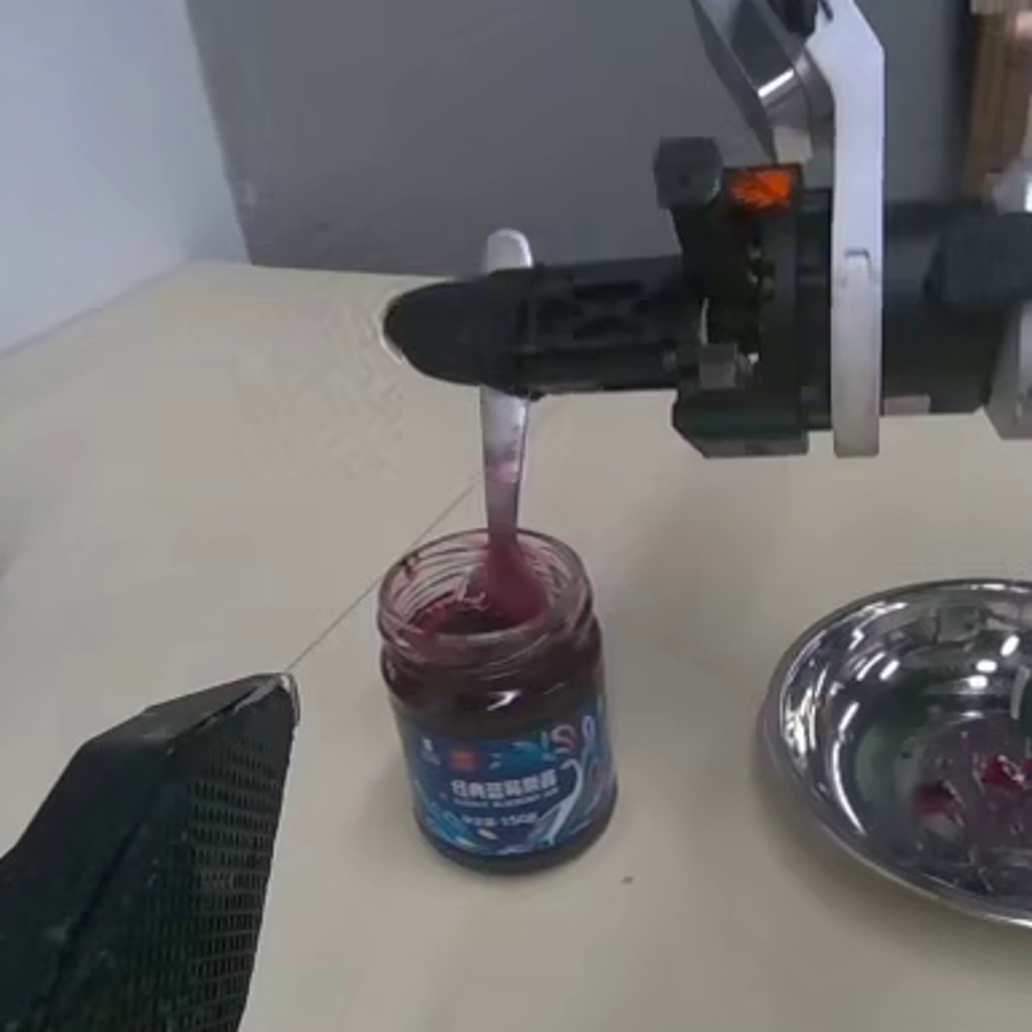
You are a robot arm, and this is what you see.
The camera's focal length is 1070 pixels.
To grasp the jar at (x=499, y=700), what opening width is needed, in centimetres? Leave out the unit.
5.1
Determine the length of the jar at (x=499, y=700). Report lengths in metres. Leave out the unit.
0.090
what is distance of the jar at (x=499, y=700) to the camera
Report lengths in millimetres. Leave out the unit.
254
